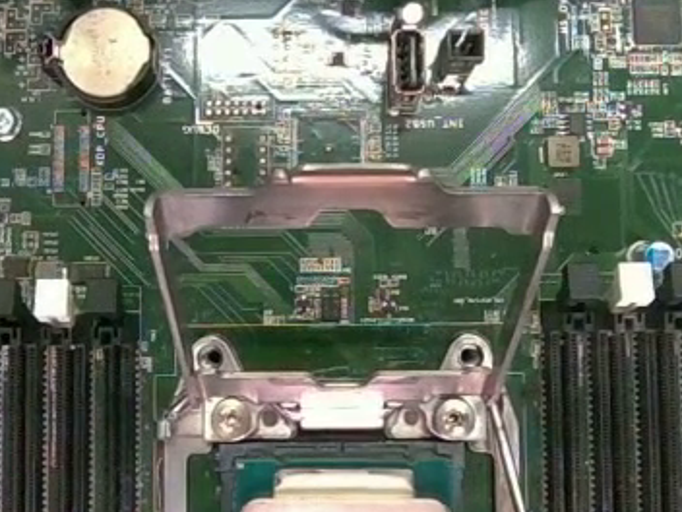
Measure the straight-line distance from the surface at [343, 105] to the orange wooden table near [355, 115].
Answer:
I can't see the orange wooden table here.
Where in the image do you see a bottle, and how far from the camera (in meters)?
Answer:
I'd need a view that shows the bottle, and this one doesn't.
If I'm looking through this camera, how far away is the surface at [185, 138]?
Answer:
0.169 metres.
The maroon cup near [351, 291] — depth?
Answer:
No maroon cup in view, so I can't say.
